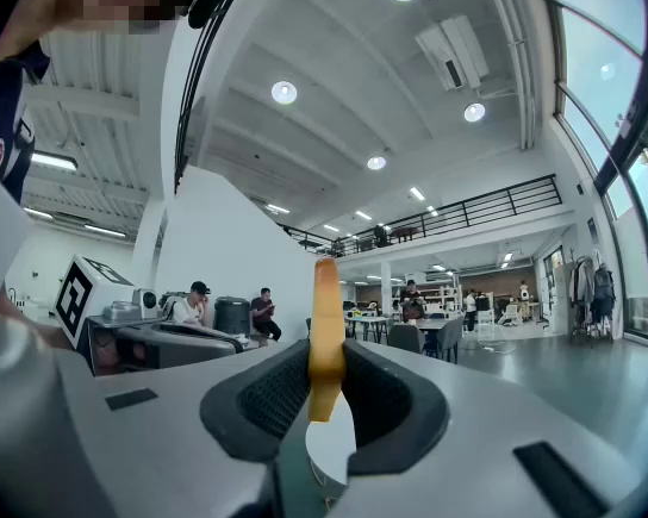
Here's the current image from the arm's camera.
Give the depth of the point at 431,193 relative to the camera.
Approximately 6.229 metres.

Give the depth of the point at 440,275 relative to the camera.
Approximately 6.266 metres.

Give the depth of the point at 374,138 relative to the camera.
Approximately 4.763 metres.

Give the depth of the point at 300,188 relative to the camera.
Approximately 7.118 metres.

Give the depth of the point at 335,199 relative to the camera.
Approximately 7.414 metres.

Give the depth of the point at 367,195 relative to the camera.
Approximately 6.358 metres.

